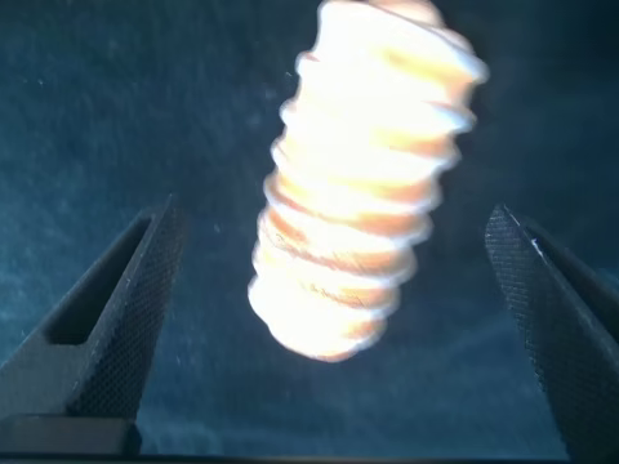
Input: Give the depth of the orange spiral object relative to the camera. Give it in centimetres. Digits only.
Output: 12.0
